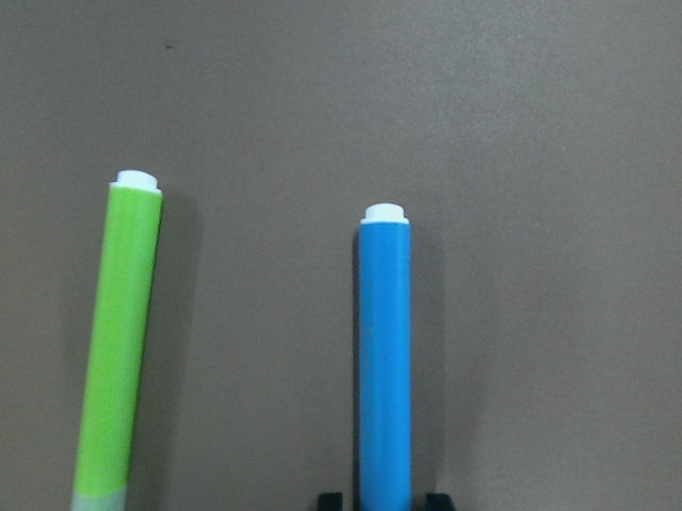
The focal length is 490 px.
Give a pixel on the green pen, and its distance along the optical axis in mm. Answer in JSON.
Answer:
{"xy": [118, 341], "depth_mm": 146}

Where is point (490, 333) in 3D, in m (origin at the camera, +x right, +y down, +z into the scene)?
(0.048, 0.026, 0.157)

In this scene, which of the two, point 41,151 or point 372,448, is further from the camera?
point 41,151

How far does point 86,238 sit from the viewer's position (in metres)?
0.16

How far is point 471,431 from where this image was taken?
156 mm

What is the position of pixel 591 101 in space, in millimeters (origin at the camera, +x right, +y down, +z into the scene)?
(81, -49, 159)

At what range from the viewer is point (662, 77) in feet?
0.52

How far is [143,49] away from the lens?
162 millimetres

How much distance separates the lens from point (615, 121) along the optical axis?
15.9 cm

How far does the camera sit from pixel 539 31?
0.16 meters

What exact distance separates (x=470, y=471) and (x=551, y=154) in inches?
4.11

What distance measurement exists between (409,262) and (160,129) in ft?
0.30

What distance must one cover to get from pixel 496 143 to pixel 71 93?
140mm

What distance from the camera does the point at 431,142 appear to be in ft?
0.52

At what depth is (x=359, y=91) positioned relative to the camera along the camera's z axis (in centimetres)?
16.0

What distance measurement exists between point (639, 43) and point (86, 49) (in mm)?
182
